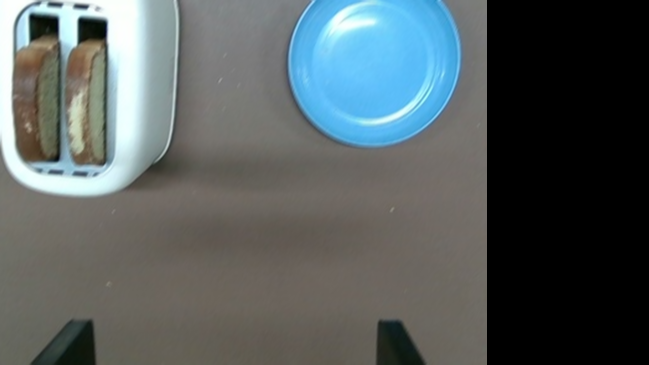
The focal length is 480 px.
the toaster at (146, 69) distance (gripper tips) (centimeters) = 30.9
